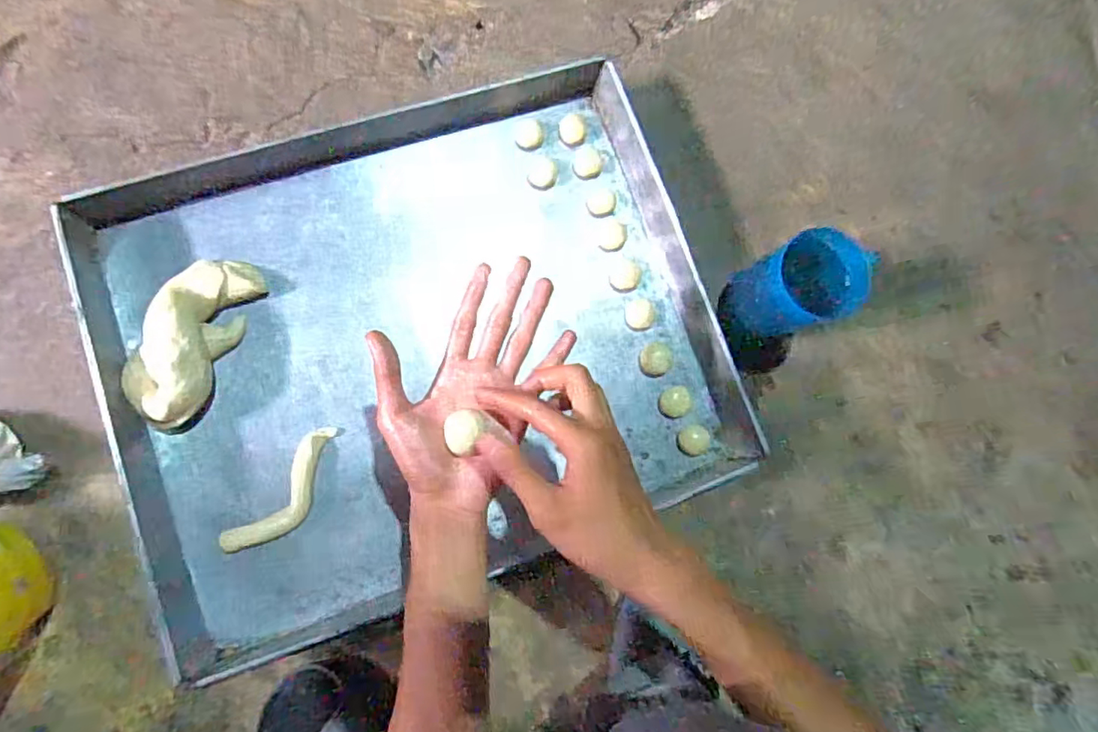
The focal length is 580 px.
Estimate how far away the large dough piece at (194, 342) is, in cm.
48.9
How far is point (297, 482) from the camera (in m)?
0.485
